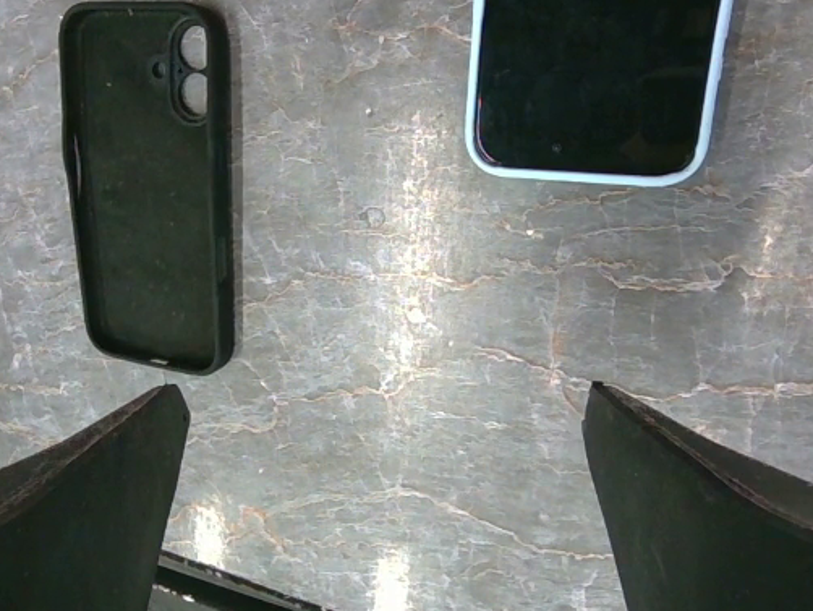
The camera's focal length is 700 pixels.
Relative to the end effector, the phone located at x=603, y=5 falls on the right.
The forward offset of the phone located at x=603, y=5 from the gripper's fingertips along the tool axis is 12 centimetres.
